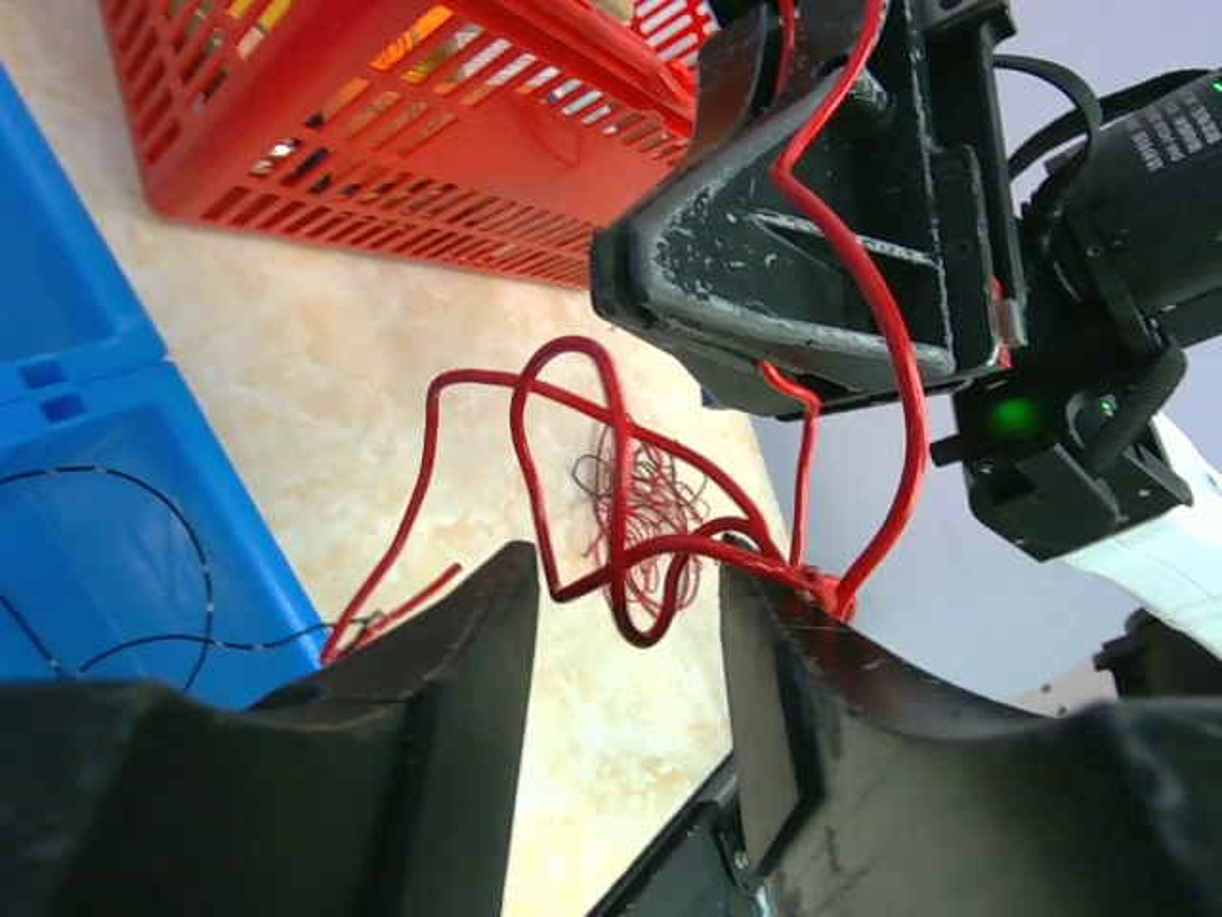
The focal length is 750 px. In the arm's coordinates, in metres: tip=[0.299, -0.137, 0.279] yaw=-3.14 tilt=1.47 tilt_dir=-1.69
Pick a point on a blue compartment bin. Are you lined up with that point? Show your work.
Blue compartment bin: pixel (117, 554)
Spot straight below the gripper: (109, 722)
Error right in the image ≈ -0.029 m
Error up in the image ≈ 0.051 m
Image right, in the arm's axes = (cos(yaw), sin(yaw)) = (cos(-3.14), sin(-3.14)) = (-1.000, -0.002)
Image up, in the arm's axes = (-sin(yaw), cos(yaw)) = (0.002, -1.000)
Move = error right × image right + error up × image up = -0.029 × (-1.000, -0.002) + 0.051 × (0.002, -1.000) = (0.029, -0.051) m
Goal = tip + move = (0.299, -0.137) + (0.029, -0.051) = (0.328, -0.188) m
Distance to move = √(0.029² + (-0.051)²) = 0.059 m
Lined up (within 0.02 m)? 0.059 ≥ 0.02, so no
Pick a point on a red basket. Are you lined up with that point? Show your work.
Red basket: pixel (468, 132)
Spot straight below the gripper: (109, 722)
Error right in the image ≈ 0.011 m
Error up in the image ≈ 0.238 m
Image right, in the arm's axes = (cos(yaw), sin(yaw)) = (cos(-3.14), sin(-3.14)) = (-1.000, -0.002)
Image up, in the arm's axes = (-sin(yaw), cos(yaw)) = (0.002, -1.000)
Move = error right × image right + error up × image up = 0.011 × (-1.000, -0.002) + 0.238 × (0.002, -1.000) = (-0.011, -0.238) m
Goal = tip + move = (0.299, -0.137) + (-0.011, -0.238) = (0.288, -0.375) m
Distance to move = √((-0.011)² + (-0.238)²) = 0.238 m
Lined up (within 0.02 m)? 0.238 ≥ 0.02, so no
